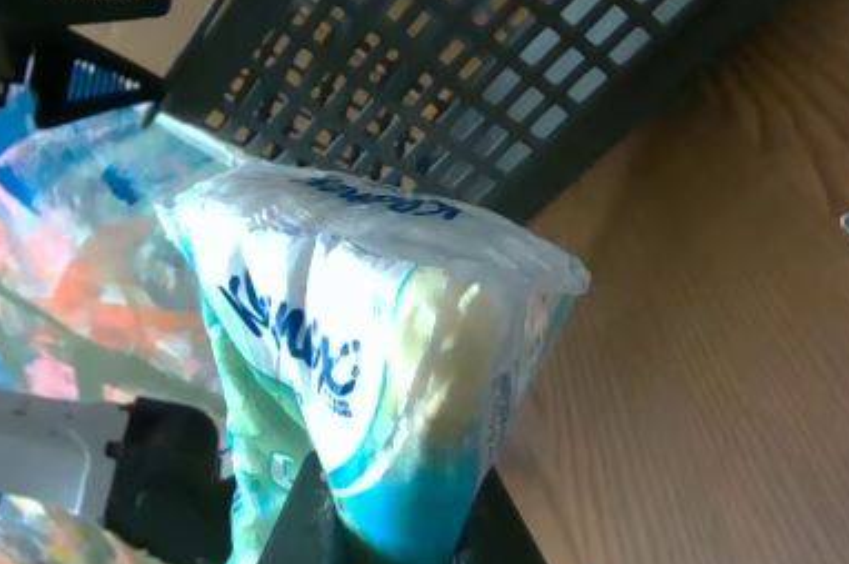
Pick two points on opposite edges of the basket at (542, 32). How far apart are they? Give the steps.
Physical size ~ 34.3 cm
Opposite edges: (196, 32), (741, 32)
Apparent size = 741 - 196 = 545 px
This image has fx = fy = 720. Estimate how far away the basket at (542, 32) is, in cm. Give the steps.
Distance from the camera = focal length * physical size / apparent size = 720 * 34.3 / 545 = 45.3 cm
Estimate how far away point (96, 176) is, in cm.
102.0
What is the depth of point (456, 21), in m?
0.45
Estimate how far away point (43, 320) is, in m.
1.16
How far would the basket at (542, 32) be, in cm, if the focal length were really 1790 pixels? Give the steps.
Distance from the camera = focal length * physical size / apparent size = 1790 * 34.3 / 545 = 112.7 cm
